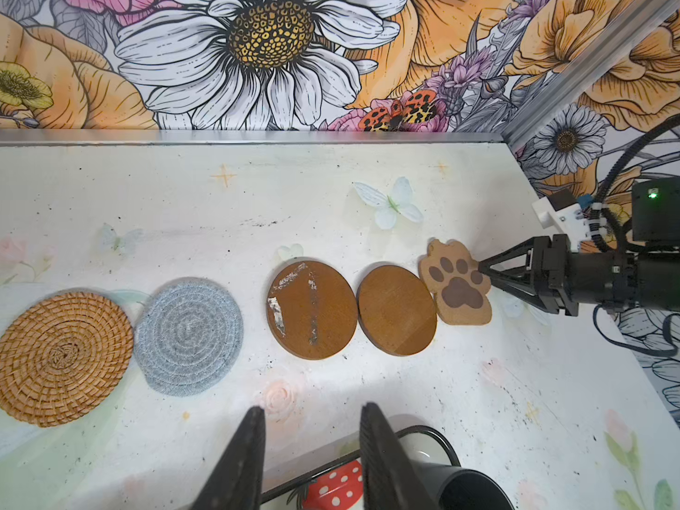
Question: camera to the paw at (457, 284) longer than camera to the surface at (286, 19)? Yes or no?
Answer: yes

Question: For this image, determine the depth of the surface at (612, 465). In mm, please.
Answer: Roughly 440 mm from the viewpoint.

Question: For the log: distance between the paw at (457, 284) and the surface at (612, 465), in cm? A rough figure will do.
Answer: Straight line: 28 cm.

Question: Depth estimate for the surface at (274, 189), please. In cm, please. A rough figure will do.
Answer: Approximately 43 cm.

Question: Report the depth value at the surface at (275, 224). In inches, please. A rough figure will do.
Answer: I'd estimate 16 in.

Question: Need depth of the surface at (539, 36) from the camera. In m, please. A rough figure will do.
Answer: It's about 0.52 m away.

